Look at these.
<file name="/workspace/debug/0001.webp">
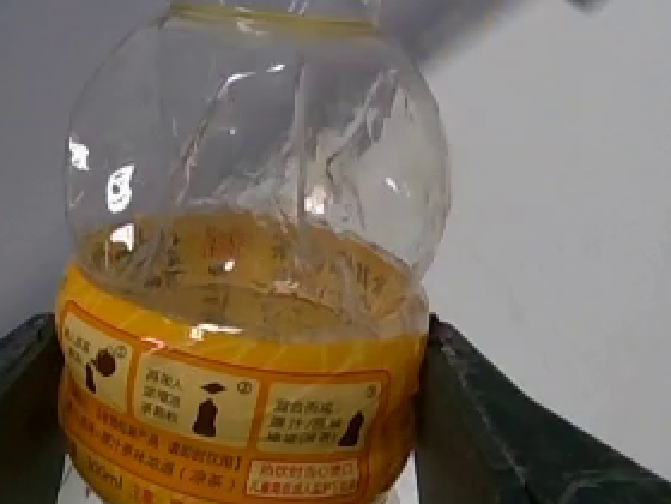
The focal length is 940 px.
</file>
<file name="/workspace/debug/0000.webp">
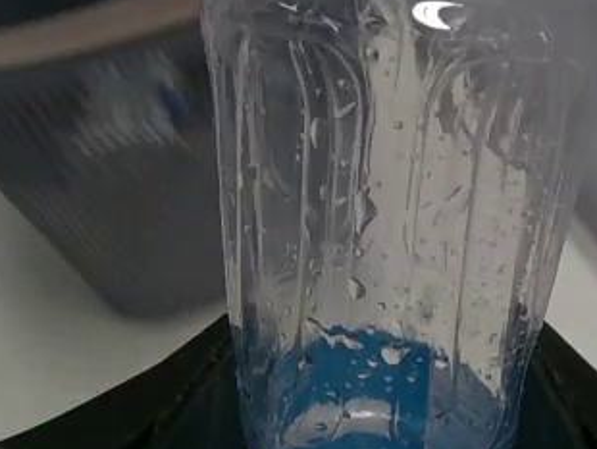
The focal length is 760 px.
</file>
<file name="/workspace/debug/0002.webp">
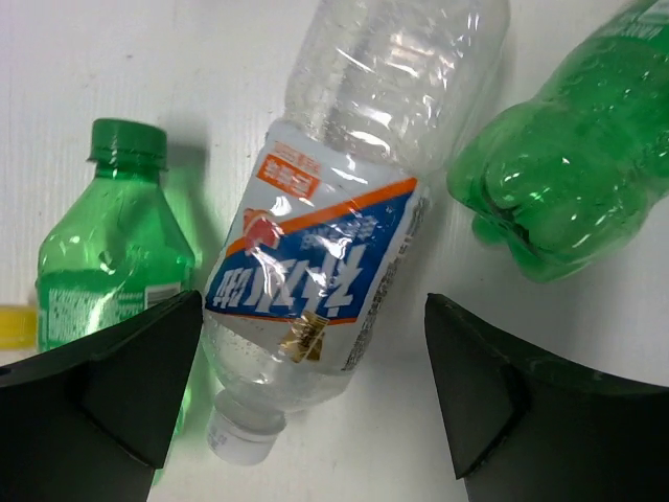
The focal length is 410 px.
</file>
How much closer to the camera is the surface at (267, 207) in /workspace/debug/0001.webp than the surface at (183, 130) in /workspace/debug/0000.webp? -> 11.1 inches.
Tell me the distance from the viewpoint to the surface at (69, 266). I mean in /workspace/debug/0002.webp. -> 6.1 inches.
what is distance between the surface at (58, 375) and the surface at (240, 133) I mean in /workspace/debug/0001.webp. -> 1.7 inches.
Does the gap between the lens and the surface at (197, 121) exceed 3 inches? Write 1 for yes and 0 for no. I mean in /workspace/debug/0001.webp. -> 1
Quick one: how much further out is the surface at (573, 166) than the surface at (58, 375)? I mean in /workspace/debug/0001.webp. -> 19.2 inches.
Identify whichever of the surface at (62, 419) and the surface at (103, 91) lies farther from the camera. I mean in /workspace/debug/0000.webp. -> The surface at (103, 91).
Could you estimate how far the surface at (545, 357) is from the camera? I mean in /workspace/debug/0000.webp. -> 4.3 inches.
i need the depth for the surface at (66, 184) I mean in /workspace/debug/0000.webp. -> 15.9 inches.
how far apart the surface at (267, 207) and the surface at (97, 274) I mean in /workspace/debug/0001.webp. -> 0.9 inches.
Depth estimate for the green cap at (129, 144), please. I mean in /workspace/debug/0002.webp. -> 6.5 inches.
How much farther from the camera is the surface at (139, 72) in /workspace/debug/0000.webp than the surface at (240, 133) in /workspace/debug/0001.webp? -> 9.0 inches.
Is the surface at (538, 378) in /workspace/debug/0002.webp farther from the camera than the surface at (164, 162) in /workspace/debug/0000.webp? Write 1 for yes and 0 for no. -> 0
